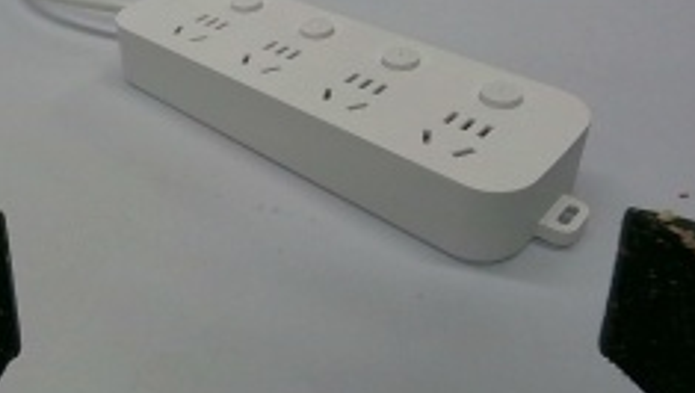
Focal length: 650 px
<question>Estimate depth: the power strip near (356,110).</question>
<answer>233mm.</answer>
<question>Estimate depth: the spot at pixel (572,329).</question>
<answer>205mm.</answer>
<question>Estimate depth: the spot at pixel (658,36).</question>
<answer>350mm.</answer>
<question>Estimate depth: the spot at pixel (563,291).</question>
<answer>216mm.</answer>
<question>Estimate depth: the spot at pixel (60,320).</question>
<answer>191mm.</answer>
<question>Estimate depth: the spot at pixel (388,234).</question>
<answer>231mm.</answer>
